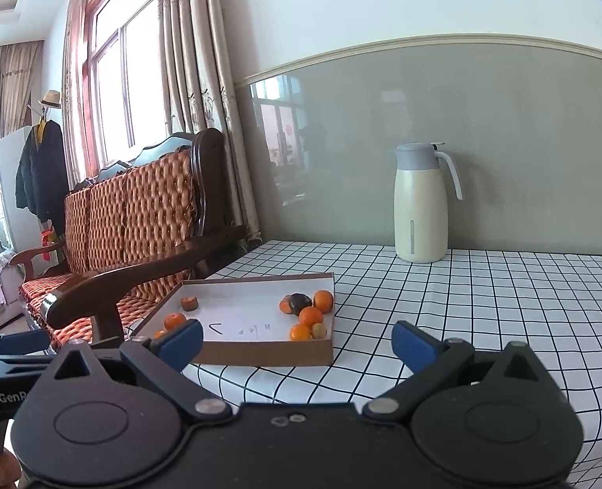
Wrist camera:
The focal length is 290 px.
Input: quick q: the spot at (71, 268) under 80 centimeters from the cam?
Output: Nope
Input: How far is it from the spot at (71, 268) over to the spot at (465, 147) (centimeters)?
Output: Roughly 221.5 centimeters
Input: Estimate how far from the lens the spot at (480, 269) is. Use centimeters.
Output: Roughly 56.1 centimeters
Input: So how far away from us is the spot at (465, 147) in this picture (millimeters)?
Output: Roughly 622 millimeters
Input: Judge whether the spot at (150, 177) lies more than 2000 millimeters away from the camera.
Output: Nope
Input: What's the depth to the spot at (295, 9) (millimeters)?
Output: Roughly 711 millimeters
